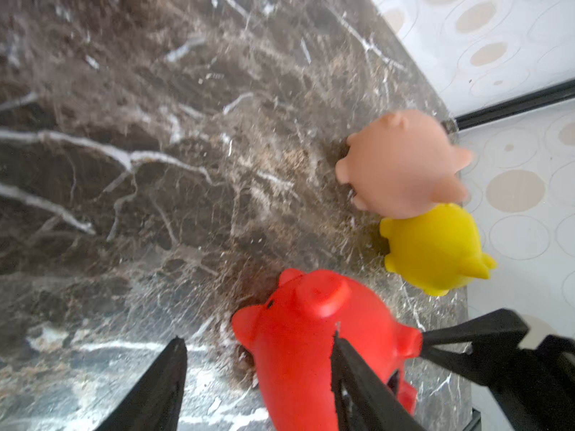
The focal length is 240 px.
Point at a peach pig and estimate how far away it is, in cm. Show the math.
Position in the image: (401, 164)
Edge pixels: (389, 112), (418, 215)
Size in the image = √((418 − 389)² + (215 − 112)²) = 107 px
Actual size ≈ 11.0 cm
Distance = focal length × actual size ÷ size in the image = 240 × 11.0 ÷ 107 = 24.7 cm
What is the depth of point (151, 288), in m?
0.16
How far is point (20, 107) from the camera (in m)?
0.13
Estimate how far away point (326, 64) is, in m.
0.31
